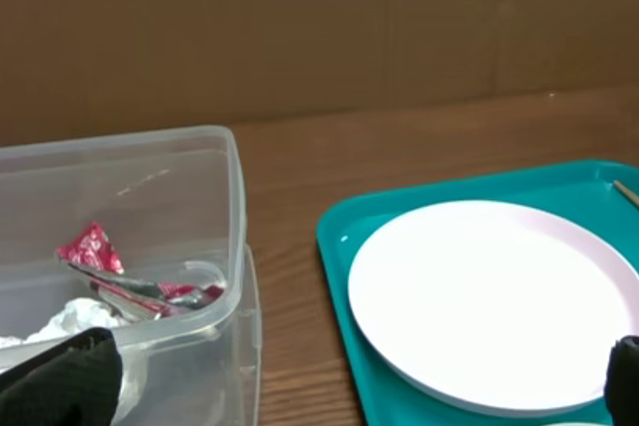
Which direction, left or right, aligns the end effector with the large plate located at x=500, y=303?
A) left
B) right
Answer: B
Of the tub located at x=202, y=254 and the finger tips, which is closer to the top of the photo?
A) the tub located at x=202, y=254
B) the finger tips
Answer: A
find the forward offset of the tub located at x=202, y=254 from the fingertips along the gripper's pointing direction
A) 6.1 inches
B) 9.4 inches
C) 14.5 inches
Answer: B
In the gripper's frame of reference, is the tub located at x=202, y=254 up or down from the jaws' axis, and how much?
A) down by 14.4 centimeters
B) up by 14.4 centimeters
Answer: A
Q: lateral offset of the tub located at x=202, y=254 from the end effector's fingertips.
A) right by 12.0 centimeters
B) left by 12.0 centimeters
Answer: B
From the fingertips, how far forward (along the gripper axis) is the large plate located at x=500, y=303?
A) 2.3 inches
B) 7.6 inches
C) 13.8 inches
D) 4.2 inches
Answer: B
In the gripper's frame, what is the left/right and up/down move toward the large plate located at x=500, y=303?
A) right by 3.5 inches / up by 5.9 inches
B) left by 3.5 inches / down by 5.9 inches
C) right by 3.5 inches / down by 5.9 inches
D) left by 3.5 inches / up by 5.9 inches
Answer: C
